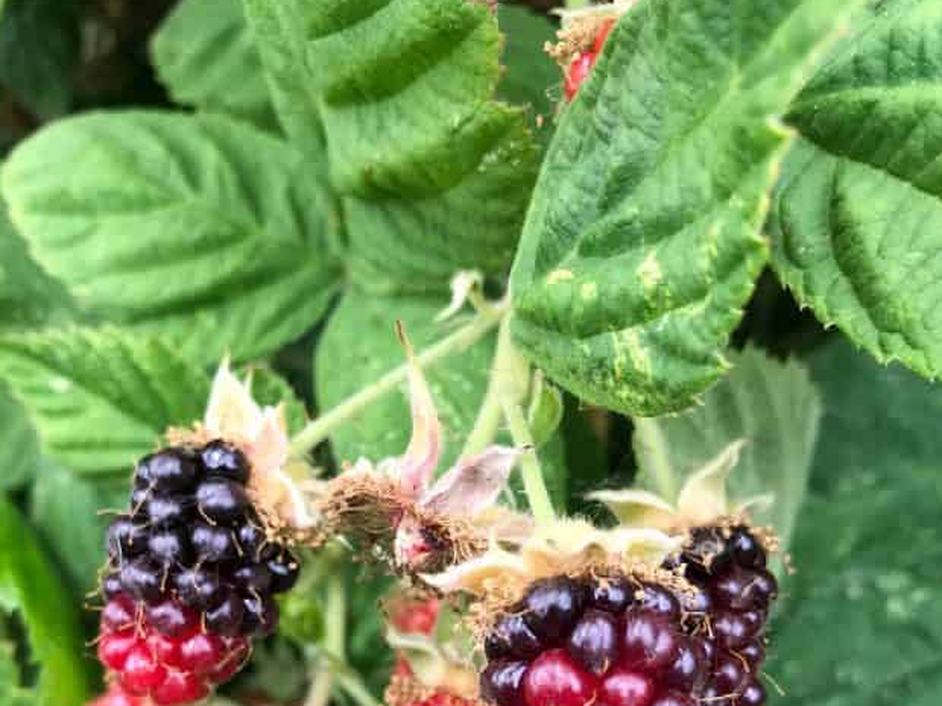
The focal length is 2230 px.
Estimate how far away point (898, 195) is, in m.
0.212
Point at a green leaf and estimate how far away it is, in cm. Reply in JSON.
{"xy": [178, 226], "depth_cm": 25.8}
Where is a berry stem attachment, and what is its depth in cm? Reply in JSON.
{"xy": [395, 378], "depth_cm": 21.9}
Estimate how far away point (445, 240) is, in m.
0.240
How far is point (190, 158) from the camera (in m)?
0.260
